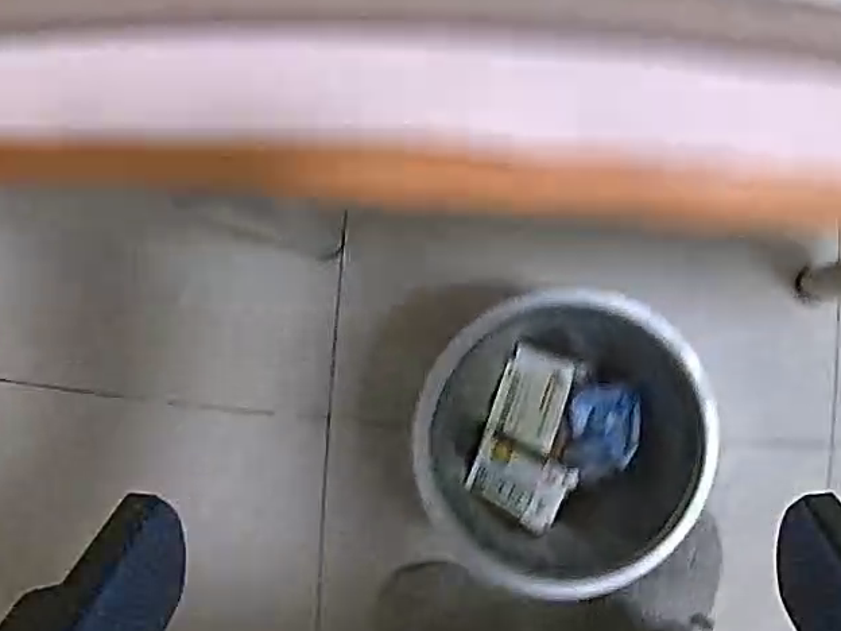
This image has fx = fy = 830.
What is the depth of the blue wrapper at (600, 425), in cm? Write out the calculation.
Physical size: about 9.0 cm
Edge pixels: (598, 480), (603, 384)
Apparent size = sqrt((603 - 598)^2 + (480 - 384)^2) = 96 px
Distance from the camera = focal length * physical size / apparent size = 830 * 9.0 / 96 = 77.8 cm
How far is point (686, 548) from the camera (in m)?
0.854
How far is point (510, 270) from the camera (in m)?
0.893
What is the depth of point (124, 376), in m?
0.859
